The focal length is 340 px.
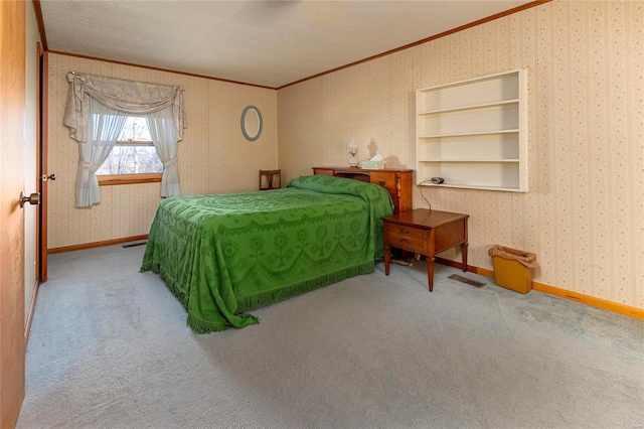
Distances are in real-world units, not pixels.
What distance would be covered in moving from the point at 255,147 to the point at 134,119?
1849 mm

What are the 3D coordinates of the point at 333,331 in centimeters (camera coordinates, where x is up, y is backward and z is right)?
(-76, -223, 8)

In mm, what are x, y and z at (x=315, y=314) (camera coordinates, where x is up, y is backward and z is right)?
(-722, -2477, -47)

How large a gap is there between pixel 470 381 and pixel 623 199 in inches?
72.4

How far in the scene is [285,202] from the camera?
3.15 m

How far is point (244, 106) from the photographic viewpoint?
5629mm

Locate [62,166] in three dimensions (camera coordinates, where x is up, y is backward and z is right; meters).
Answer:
(0.58, -4.16, -3.14)

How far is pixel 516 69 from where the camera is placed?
290cm

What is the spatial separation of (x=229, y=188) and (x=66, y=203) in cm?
216

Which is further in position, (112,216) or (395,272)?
(112,216)

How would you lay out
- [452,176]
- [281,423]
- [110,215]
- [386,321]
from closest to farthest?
1. [281,423]
2. [386,321]
3. [452,176]
4. [110,215]

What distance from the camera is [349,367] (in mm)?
1847

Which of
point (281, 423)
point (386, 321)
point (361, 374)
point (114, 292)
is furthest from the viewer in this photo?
point (114, 292)

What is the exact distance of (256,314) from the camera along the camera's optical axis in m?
2.48

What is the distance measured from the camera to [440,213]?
134 inches

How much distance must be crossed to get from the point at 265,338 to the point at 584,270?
96.9 inches

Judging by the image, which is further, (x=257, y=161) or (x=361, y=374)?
(x=257, y=161)

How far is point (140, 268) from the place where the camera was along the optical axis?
11.5 feet

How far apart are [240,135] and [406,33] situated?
10.3 feet

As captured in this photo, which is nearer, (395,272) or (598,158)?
(598,158)

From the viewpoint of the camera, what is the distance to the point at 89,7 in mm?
2893

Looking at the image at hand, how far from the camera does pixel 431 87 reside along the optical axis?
3.53 metres

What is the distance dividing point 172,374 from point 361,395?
0.98 metres
